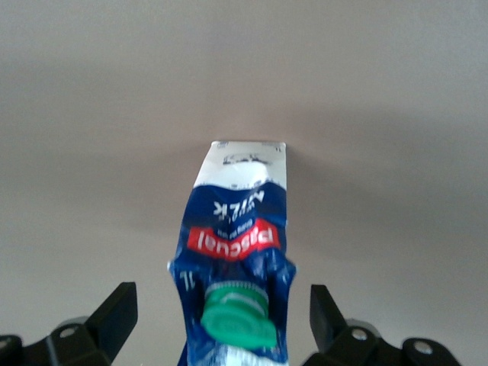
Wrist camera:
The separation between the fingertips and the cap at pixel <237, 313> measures 0.038 m.
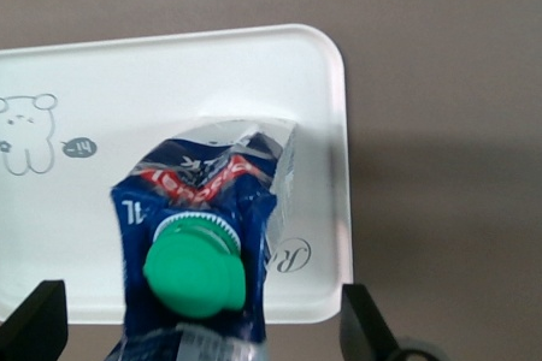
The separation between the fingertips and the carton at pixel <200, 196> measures 0.035 m.
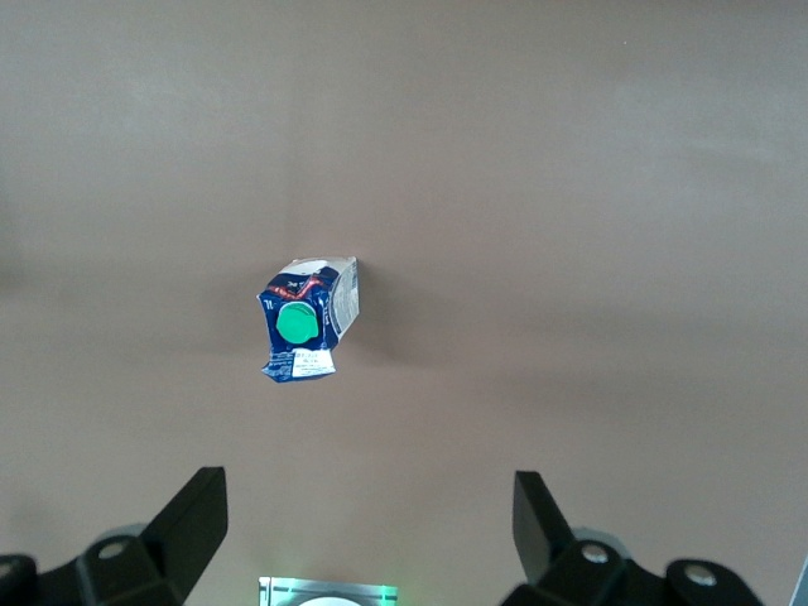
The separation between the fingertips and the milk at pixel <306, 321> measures 0.244 m.
